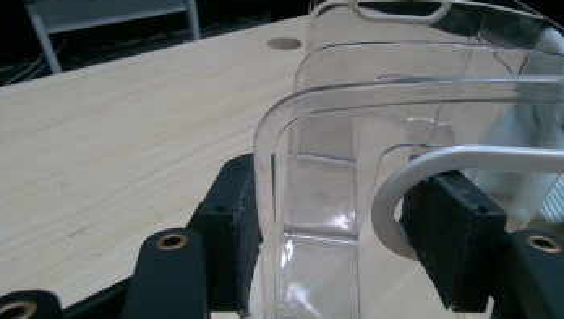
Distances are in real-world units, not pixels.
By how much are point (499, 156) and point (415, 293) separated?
143mm

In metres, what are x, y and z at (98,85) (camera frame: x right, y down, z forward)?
(-0.201, -0.082, 0.397)

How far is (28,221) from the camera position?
0.24m

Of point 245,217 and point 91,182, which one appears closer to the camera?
point 245,217

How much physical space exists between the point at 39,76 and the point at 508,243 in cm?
221.6

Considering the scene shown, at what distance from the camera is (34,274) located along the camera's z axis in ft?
0.69

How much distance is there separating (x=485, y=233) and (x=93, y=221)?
0.24m

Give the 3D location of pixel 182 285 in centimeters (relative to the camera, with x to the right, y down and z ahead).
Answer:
(-1.6, 2.1, 5.8)

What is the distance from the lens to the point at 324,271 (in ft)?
0.67

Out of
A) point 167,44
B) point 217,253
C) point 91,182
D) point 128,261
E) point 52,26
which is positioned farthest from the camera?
point 167,44

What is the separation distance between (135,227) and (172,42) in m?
2.27

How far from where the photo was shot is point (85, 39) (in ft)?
6.79

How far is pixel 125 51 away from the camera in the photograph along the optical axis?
217.5 centimetres

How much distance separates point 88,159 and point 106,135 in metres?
0.04

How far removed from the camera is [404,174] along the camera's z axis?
0.08 metres

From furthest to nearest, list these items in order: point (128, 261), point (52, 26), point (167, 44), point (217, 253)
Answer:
point (167, 44), point (52, 26), point (128, 261), point (217, 253)

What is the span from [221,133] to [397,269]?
191mm

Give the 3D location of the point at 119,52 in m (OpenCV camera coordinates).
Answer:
(-0.971, -0.640, 2.155)

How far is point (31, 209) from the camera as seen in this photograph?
0.25m

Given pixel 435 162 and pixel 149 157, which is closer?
pixel 435 162

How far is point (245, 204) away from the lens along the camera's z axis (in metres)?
0.08

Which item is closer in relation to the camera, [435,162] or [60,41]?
[435,162]

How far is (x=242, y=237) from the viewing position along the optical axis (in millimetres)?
78
